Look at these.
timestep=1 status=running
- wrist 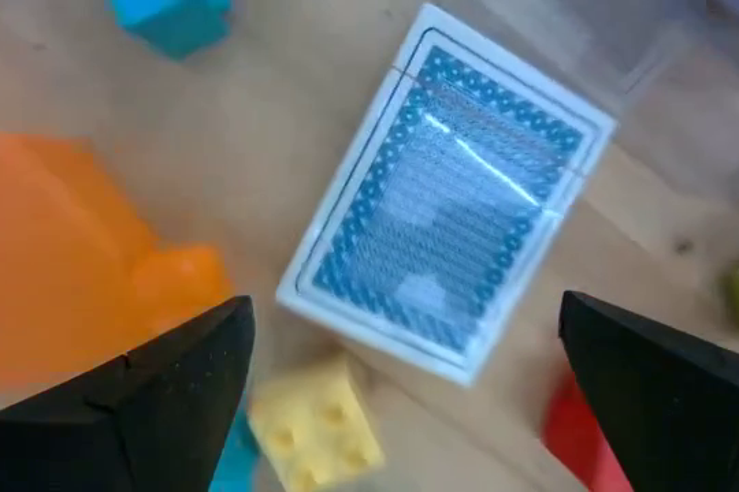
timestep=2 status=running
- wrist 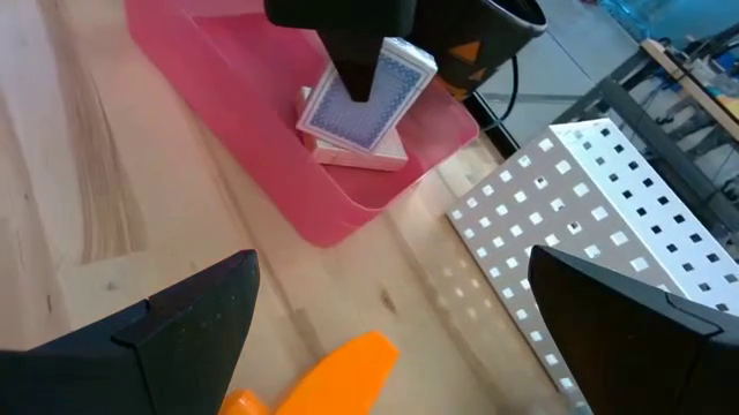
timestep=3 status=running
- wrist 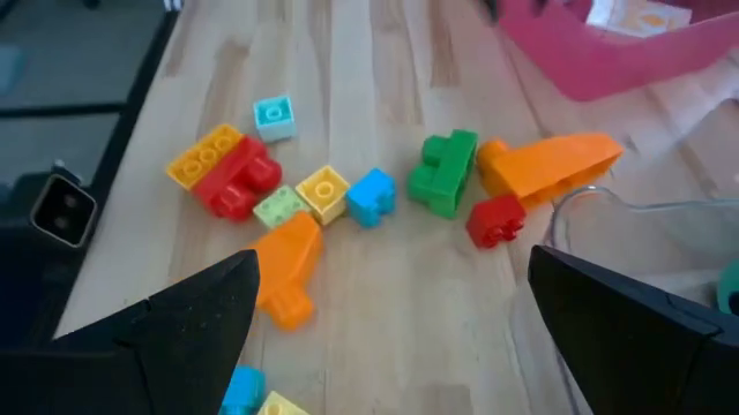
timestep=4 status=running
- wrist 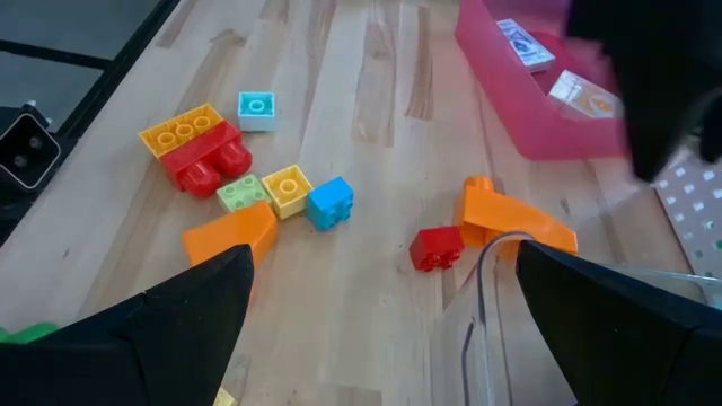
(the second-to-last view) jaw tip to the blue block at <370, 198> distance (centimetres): 16
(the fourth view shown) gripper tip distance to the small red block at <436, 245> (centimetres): 17
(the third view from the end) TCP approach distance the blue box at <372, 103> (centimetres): 18
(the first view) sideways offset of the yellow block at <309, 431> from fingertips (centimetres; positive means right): -3
